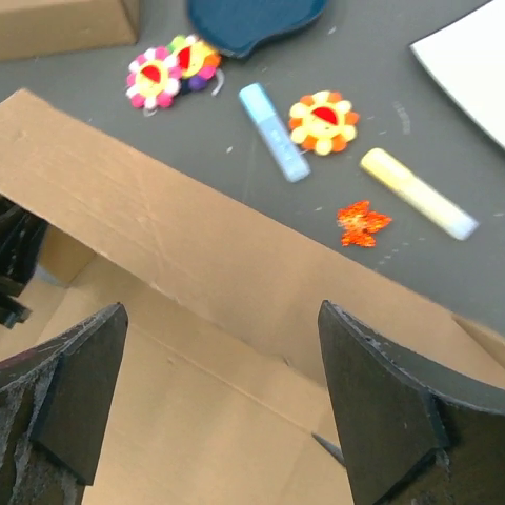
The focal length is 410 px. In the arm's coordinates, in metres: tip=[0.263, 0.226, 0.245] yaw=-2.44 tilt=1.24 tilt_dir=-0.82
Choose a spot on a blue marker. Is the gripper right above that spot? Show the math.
Blue marker: at (259, 107)
Going straight down, the gripper lands at: (233, 330)
Gap right in the picture ≈ 0.007 m
Gap up in the picture ≈ 0.260 m
Picture right, in the arm's axes = (cos(yaw), sin(yaw)) = (cos(-2.44), sin(-2.44)) = (-0.764, -0.645)
Picture up, in the arm's axes = (-sin(yaw), cos(yaw)) = (0.645, -0.764)
Move = gap right · picture right + gap up · picture up = 0.007 · (-0.764, -0.645) + 0.260 · (0.645, -0.764) = (0.162, -0.203) m
Goal = tip + move = (0.263, 0.226) + (0.162, -0.203) = (0.425, 0.023) m
Length of the move = √(0.162² + (-0.203)²) = 0.260 m
Lined up (within 0.02 m)? 0.260 ≥ 0.02, so no
